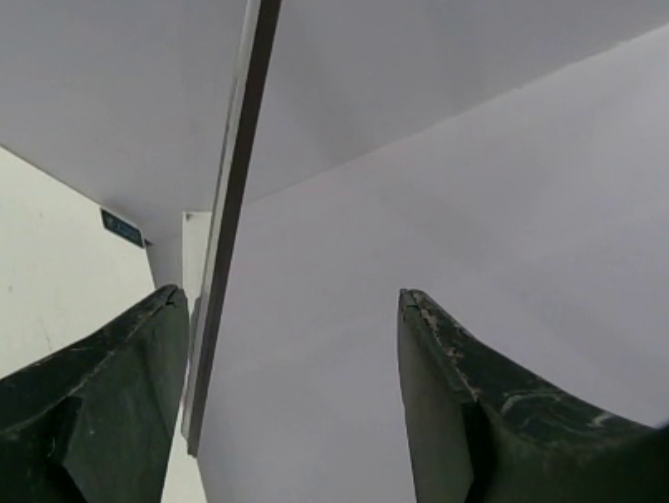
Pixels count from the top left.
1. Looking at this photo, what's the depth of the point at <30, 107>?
678 millimeters
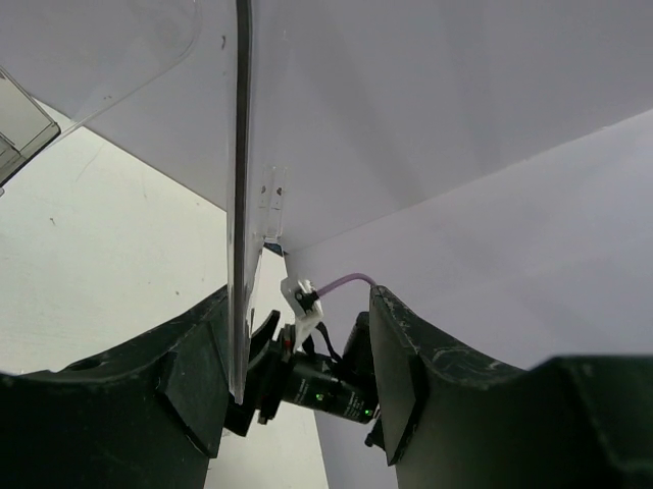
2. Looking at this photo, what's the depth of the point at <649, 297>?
709 millimeters
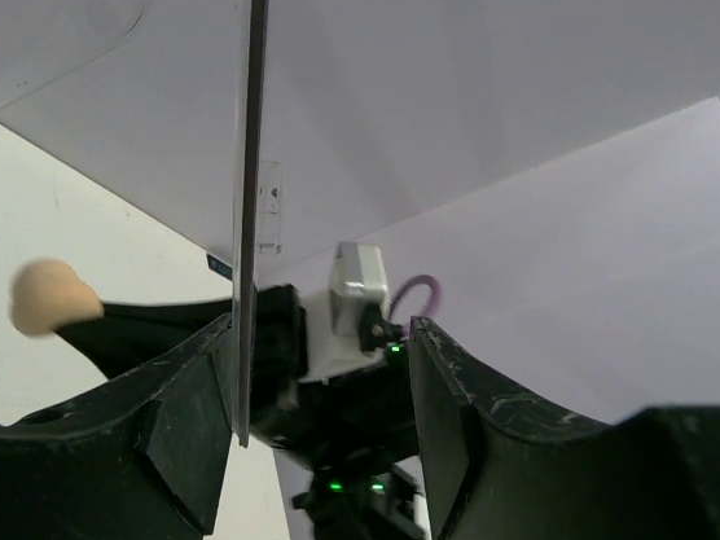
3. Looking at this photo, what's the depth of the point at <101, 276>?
622 millimeters
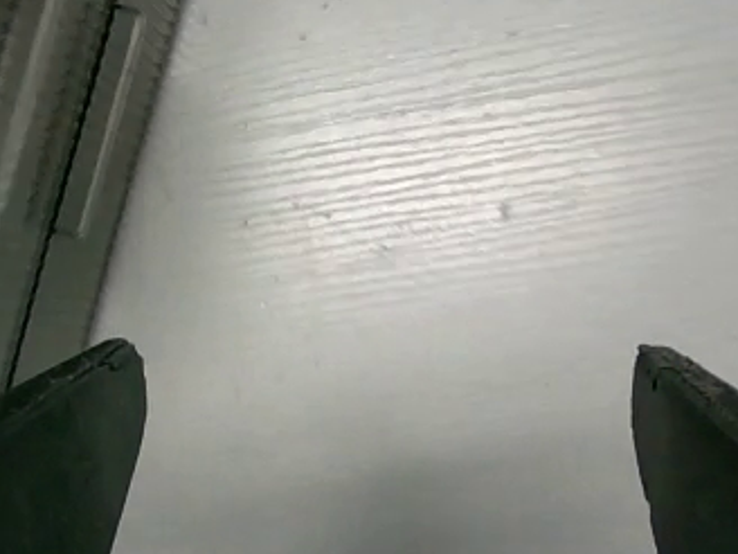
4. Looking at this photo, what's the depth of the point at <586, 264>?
303 millimeters
